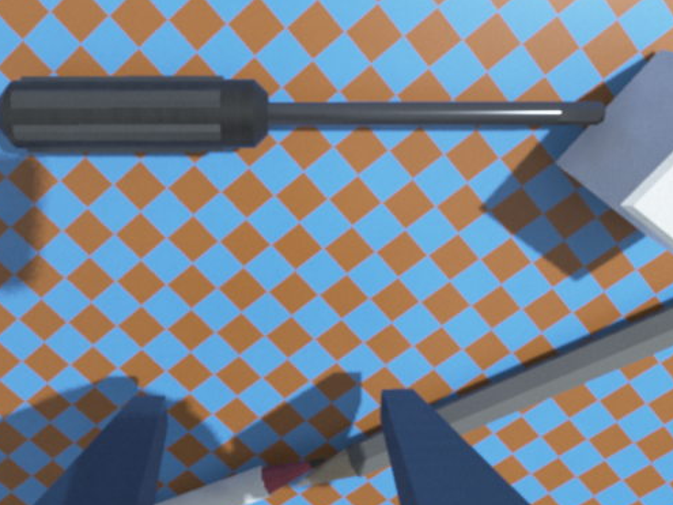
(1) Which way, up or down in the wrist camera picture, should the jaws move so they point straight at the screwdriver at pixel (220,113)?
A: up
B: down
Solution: A
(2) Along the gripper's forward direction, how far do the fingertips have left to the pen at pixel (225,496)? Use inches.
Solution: 0.4 in.
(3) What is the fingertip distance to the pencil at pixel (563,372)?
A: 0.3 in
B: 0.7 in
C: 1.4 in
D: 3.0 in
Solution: D
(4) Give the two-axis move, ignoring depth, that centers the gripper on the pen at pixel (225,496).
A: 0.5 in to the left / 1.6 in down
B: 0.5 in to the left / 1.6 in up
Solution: A
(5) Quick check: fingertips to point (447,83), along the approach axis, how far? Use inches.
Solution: 0.8 in.
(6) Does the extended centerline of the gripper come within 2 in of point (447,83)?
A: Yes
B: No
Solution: B
